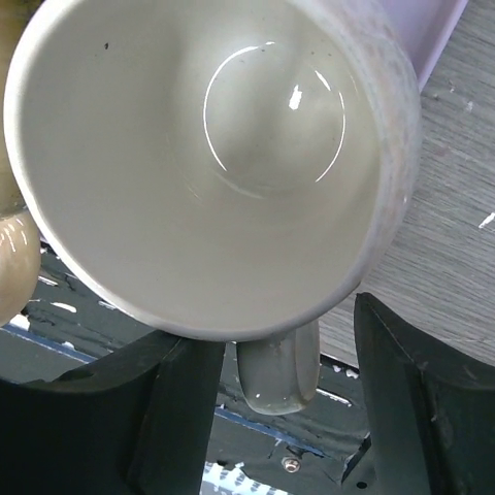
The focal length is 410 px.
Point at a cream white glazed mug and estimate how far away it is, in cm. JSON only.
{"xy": [215, 154], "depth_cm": 14.6}
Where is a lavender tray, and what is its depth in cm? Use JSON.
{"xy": [426, 23], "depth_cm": 13.4}
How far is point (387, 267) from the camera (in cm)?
18.0
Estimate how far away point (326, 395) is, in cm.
21.8
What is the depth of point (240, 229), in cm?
12.8
